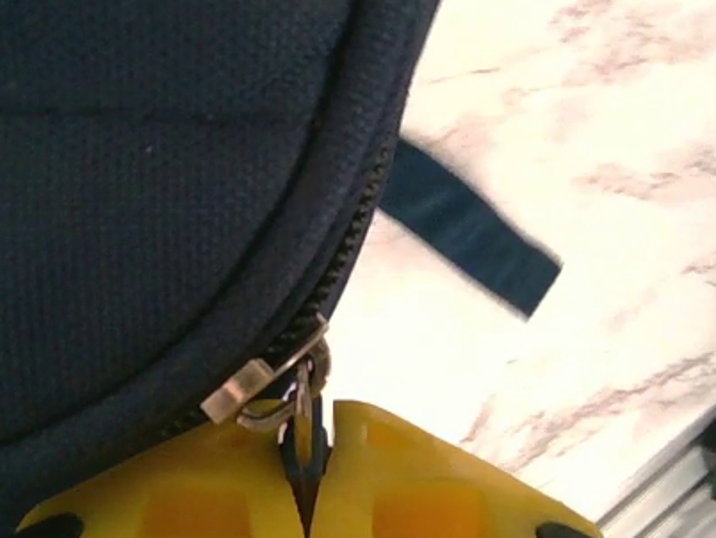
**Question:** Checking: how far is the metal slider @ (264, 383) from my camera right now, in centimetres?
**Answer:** 7.8 centimetres.

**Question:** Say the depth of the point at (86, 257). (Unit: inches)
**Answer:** 2.9 inches.

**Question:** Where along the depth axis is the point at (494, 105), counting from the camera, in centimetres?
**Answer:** 23.0 centimetres.

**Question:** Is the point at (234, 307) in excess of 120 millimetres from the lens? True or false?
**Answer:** False.

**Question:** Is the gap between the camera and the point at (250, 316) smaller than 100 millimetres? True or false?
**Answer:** True.

